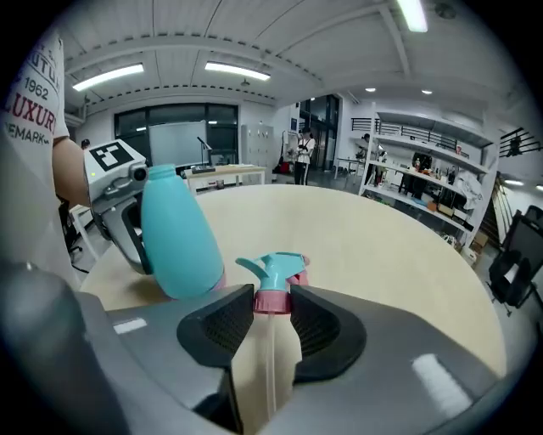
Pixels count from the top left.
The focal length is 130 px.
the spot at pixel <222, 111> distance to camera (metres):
2.95
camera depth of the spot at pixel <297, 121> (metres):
4.10
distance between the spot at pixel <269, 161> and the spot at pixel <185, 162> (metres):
2.49
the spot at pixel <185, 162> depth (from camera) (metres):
3.06
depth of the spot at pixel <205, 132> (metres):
2.99
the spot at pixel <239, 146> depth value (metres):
3.54
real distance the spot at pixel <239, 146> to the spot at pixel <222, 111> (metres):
1.18
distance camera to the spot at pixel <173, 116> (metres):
2.32
